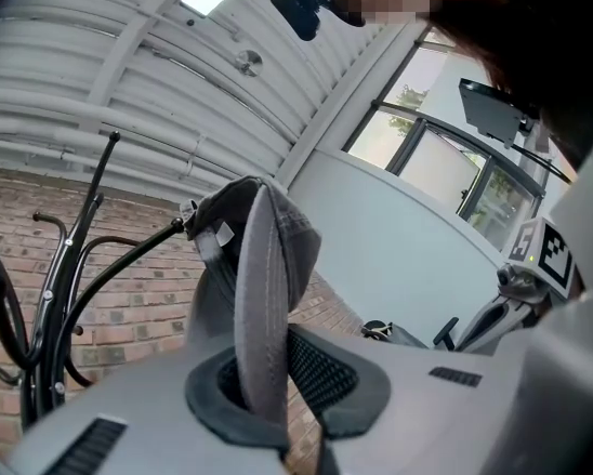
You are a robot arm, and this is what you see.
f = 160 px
farther of the point at column 412, row 254 and the point at column 165, row 202: The point at column 412, row 254
the brim/the point at column 427, row 252 farther from lens: The point at column 427, row 252
